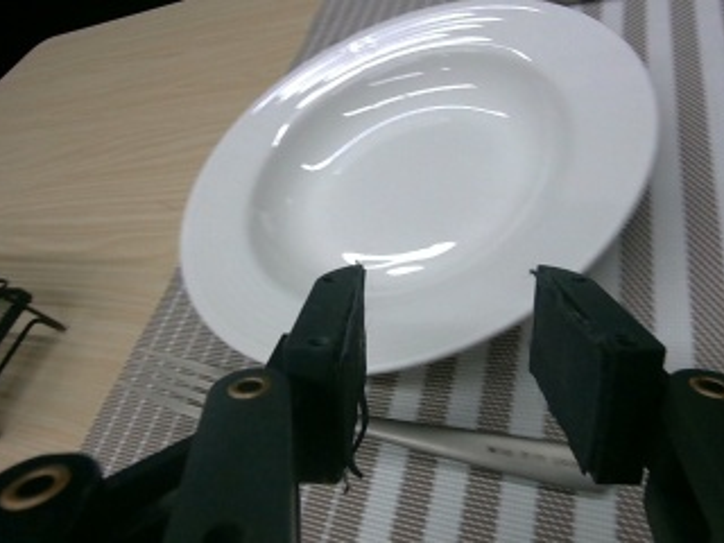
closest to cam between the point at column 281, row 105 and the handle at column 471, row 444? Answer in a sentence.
Between the point at column 281, row 105 and the handle at column 471, row 444, the one that comes first in depth is the handle at column 471, row 444.
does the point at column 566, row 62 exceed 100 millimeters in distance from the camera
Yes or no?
Yes
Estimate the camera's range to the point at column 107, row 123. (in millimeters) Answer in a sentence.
Looking through the camera, the point at column 107, row 123 is about 453 millimeters away.
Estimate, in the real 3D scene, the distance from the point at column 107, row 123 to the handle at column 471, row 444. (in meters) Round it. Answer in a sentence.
The point at column 107, row 123 and the handle at column 471, row 444 are 0.43 meters apart.
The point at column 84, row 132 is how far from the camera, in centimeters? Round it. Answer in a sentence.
From the viewpoint of this photo, the point at column 84, row 132 is 46 centimeters away.
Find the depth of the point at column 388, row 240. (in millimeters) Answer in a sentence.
The point at column 388, row 240 appears at a camera distance of 228 millimeters.
